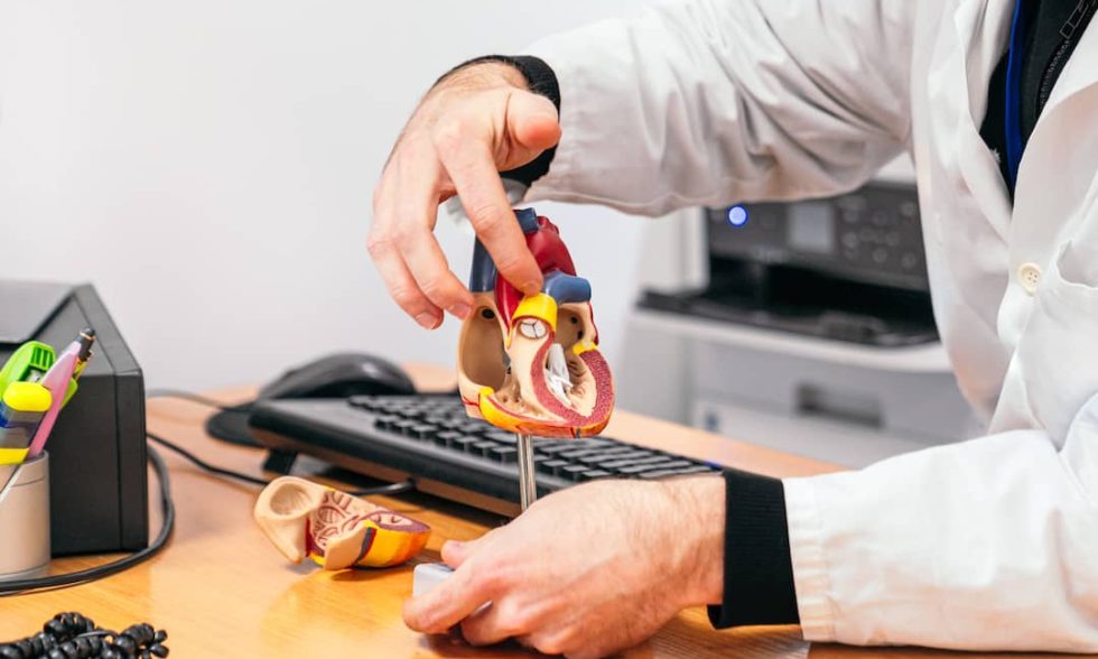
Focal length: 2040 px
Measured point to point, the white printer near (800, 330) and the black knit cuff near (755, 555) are 0.93 meters apart.
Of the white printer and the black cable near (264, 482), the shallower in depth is the black cable.
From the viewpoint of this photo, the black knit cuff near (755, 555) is 1.00 meters away.
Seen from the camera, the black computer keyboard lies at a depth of 1.22 meters.
